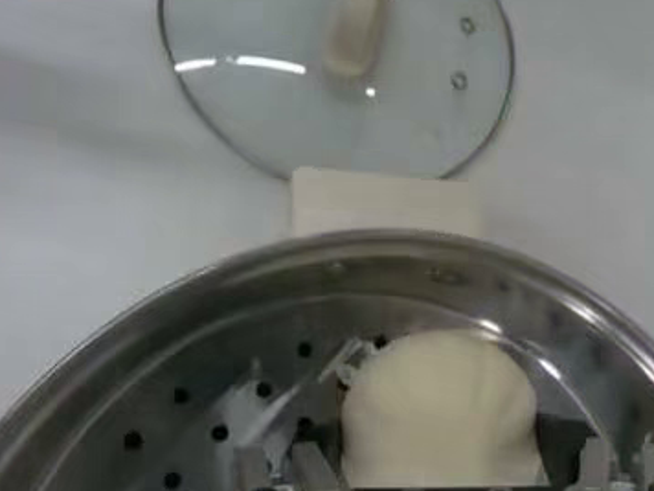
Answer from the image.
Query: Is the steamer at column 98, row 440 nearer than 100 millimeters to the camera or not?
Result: no
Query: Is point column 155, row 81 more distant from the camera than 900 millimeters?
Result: no
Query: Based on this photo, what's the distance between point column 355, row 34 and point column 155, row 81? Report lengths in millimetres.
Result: Somewhere around 151 millimeters.
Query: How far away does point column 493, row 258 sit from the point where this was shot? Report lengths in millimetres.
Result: 226 millimeters, roughly.
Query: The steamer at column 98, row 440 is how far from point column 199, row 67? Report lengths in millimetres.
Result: About 311 millimeters, straight-line.
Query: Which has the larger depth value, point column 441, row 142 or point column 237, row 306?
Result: Point column 441, row 142 is the more distant one.
